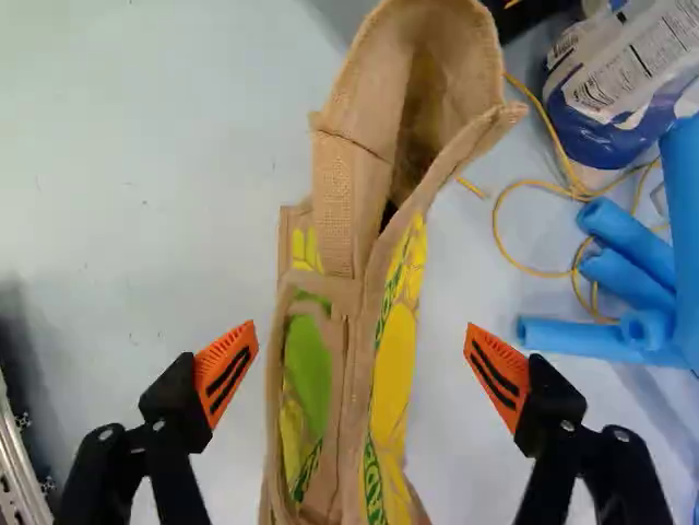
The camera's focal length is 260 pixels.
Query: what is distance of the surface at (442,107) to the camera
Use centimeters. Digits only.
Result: 17.1
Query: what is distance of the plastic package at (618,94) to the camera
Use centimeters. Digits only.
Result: 35.2
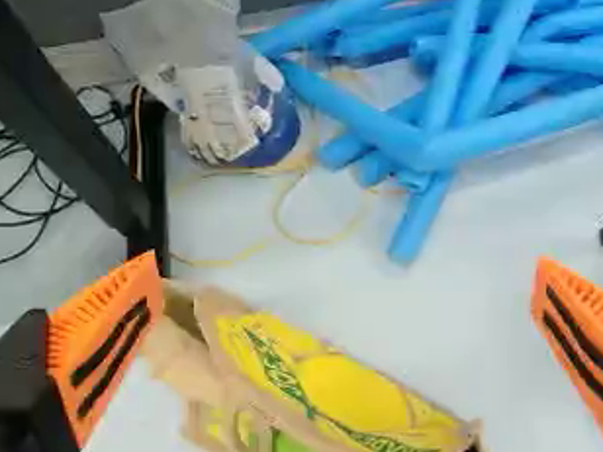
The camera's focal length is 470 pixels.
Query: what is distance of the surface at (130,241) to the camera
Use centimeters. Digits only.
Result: 88.0
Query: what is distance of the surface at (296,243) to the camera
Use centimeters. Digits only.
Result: 92.8
